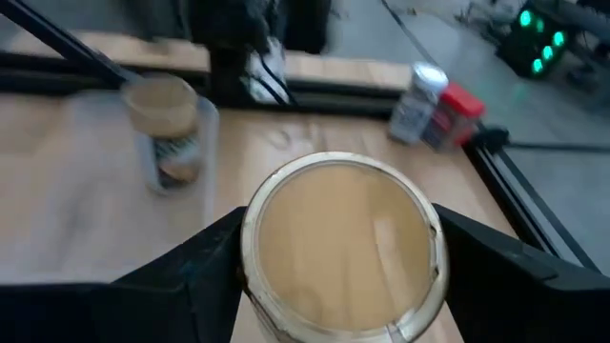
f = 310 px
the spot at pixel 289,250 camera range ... 8.5 centimetres
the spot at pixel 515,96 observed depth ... 249.3 centimetres
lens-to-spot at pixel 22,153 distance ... 35.1 centimetres
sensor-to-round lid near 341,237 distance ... 8.9 centimetres
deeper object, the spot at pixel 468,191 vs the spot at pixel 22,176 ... the spot at pixel 468,191
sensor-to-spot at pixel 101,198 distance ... 32.7 centimetres
